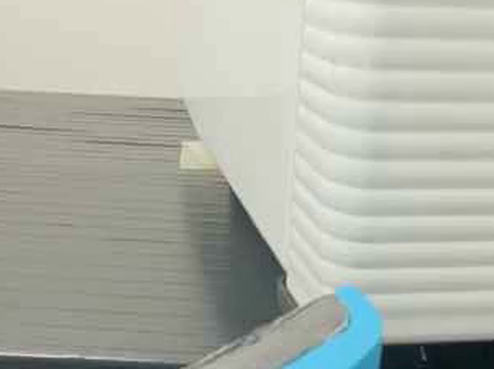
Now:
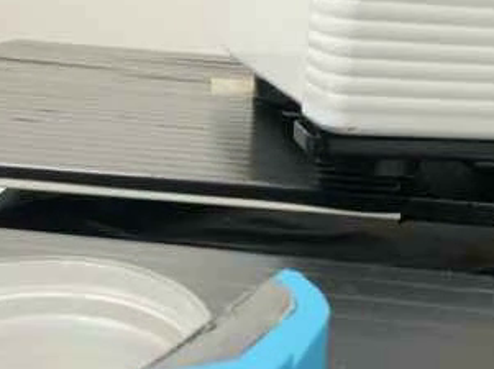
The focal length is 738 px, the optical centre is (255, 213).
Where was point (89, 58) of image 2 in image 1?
[37, 113]
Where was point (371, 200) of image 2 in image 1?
out of view
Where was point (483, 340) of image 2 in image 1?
out of view
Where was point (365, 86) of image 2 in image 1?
[388, 282]
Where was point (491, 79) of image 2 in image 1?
out of view
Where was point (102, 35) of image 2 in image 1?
[56, 77]
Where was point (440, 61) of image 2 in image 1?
out of view
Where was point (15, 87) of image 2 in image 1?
out of view
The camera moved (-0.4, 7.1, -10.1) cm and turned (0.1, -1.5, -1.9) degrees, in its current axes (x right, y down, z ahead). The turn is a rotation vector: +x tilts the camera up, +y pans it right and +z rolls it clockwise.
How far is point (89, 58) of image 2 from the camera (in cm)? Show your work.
Same point in image 1: (37, 113)
Lens distortion: small
Without the rotation = (37, 113) rotated by (-0.1, 1.5, 1.9) degrees = (61, 108)
Shift in y = 108 - 58 = 50 px
Pixels from centre = 108 - 213 = -105 px
Depth = (focal length * move down - pixels from centre * move ahead) / shift = (738 * 7.1 - (-105) * (-10.1)) / 50 = (5239.8 - 1060.5) / 50 = 4179.3 / 50 = 83.6 cm
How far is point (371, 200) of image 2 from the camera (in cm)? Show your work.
Same point in image 1: out of view, so can't triangulate
Depth ≈ 37.4 cm
